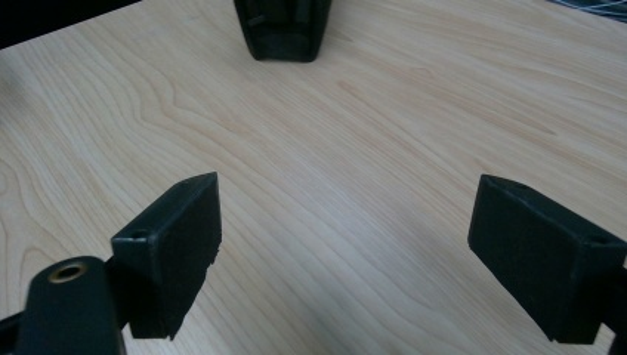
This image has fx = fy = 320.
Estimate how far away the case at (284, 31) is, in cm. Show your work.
Physical span: about 6.5 cm
Endpoints: (243, 31), (324, 31)
Apparent span = 324 - 243 = 81 px
Distance from the camera = focal length * physical span / apparent span = 320 * 6.5 / 81 = 25.7 cm
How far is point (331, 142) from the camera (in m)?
0.21
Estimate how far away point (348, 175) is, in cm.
19.6
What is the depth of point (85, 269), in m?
0.06
